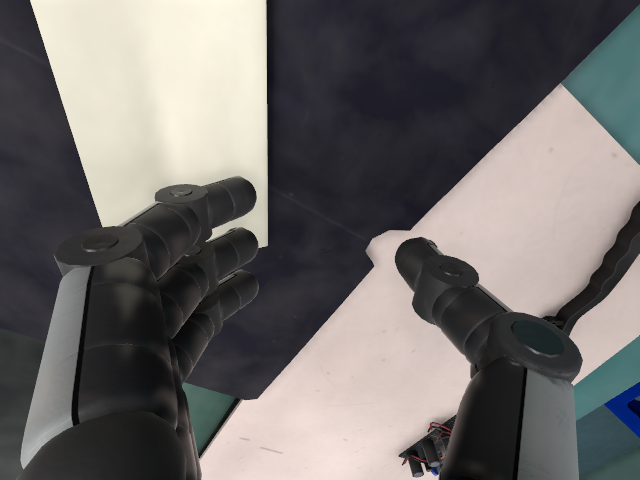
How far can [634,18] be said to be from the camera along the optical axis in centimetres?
13.9

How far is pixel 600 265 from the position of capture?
8.24 inches

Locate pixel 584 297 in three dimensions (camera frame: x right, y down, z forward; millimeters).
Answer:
(187, 41, 217)

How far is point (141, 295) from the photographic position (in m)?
0.061

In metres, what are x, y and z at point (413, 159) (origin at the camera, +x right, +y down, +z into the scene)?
(0.048, -0.041, 0.157)

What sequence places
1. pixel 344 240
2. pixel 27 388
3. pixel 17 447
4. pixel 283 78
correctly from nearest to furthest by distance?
pixel 283 78, pixel 344 240, pixel 27 388, pixel 17 447

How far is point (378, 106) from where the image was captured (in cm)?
14.3

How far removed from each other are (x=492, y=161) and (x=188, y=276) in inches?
6.28

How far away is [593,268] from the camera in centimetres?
21.0

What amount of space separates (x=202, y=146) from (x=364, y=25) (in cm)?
8.5

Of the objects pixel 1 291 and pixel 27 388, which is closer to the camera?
pixel 1 291

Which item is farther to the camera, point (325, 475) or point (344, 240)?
point (325, 475)

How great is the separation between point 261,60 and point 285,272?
4.43 inches

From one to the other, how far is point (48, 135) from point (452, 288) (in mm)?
183

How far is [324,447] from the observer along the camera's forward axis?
31.1 centimetres

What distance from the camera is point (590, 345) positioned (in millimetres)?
255

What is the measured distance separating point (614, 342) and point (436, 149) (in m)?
0.248

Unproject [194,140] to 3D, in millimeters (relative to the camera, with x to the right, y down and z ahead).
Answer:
(-54, -43, 133)

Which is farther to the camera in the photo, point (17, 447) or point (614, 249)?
point (17, 447)

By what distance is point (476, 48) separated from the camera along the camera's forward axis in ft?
0.437

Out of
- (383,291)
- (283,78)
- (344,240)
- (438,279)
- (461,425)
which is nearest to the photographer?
(461,425)

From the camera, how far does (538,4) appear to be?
12.7 cm

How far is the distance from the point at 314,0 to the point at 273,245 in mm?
115
